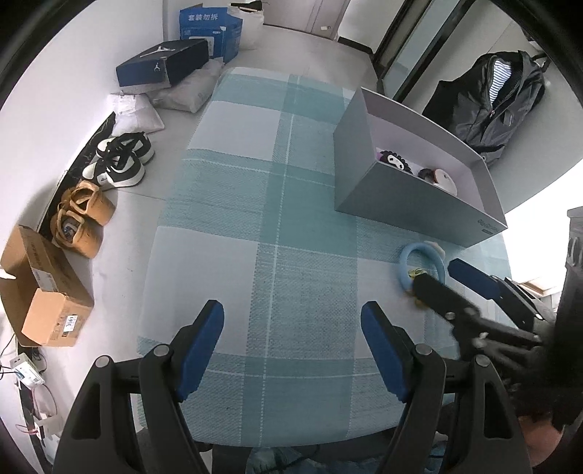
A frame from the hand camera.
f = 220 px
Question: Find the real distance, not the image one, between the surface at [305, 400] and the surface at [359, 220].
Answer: ~14.0 cm

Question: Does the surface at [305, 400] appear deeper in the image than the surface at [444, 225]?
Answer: No

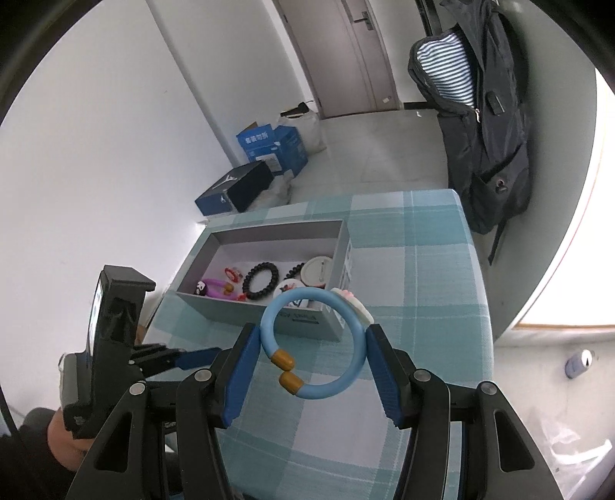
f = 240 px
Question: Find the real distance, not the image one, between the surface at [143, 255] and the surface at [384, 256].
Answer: ~102.0 cm

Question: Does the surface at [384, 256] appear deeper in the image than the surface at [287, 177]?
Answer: No

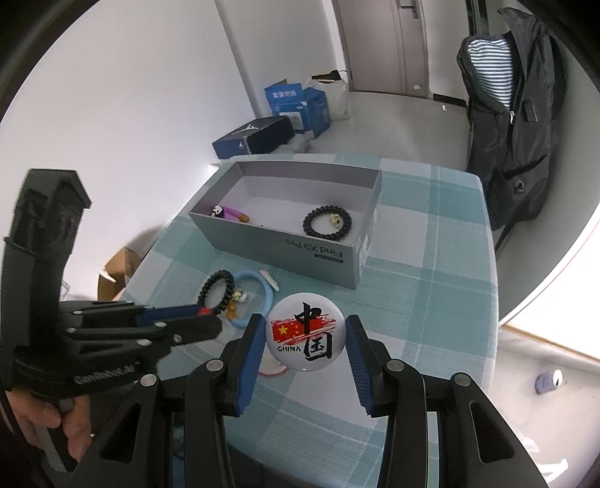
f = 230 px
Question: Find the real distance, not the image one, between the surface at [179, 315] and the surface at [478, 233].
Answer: ~29.4 cm

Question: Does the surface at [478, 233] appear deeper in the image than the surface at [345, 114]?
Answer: No

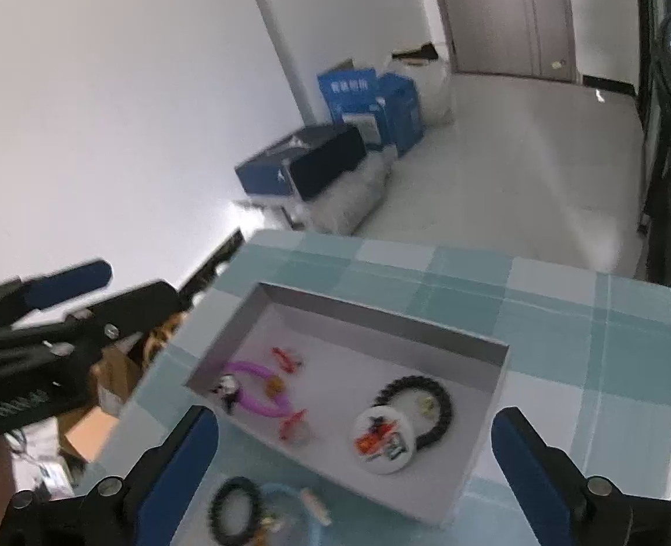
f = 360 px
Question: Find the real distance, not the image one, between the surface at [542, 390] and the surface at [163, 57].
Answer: ~112.5 cm

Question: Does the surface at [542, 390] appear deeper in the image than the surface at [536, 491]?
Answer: Yes

